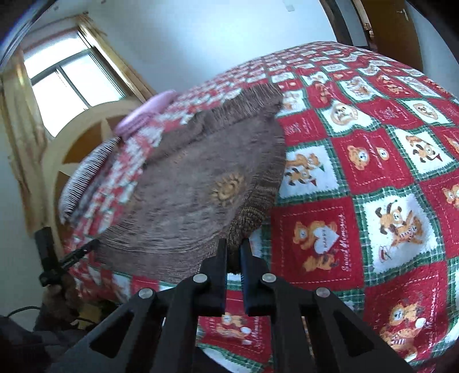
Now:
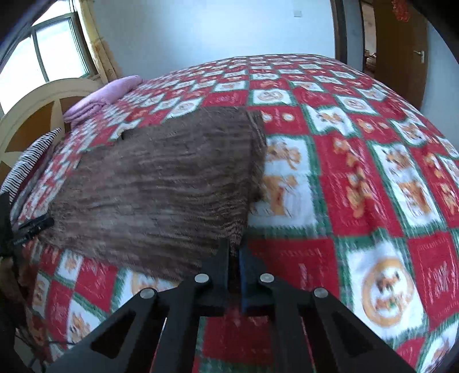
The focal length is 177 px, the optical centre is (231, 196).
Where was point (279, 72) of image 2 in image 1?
[286, 63]
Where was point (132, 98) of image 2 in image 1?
[180, 104]
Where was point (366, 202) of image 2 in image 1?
[327, 98]
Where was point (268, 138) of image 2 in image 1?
[282, 94]
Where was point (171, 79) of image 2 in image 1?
[208, 85]
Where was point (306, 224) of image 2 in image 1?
[302, 110]
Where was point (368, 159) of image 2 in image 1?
[334, 88]
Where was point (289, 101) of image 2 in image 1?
[292, 77]
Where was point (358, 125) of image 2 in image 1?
[332, 77]
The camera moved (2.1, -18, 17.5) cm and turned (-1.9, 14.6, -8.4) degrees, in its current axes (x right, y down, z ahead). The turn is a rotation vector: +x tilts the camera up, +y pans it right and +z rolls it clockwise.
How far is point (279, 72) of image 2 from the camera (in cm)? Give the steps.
In image 1: (286, 63)
Lens distortion: too large to triangulate
Depth by eye ≈ 43.8 cm
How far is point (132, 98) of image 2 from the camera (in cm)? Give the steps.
In image 1: (180, 104)
Lens distortion: too large to triangulate
Depth by eye ≈ 60.7 cm
